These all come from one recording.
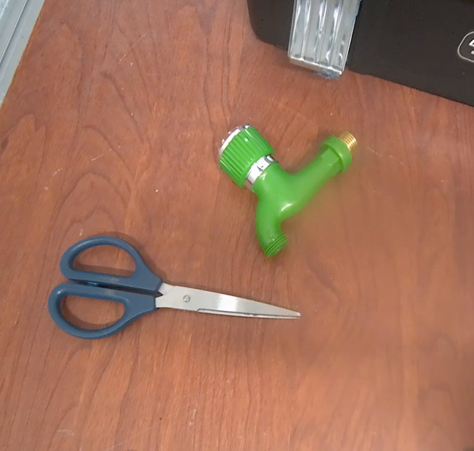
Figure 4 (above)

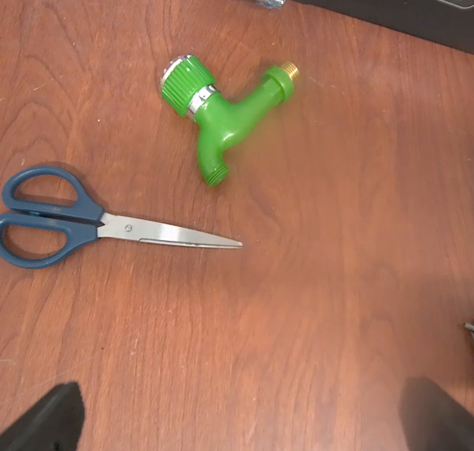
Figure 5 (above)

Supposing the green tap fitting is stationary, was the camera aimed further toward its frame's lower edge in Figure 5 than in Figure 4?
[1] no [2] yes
[2]
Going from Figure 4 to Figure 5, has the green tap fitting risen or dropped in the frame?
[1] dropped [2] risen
[2]
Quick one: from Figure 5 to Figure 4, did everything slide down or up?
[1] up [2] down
[2]
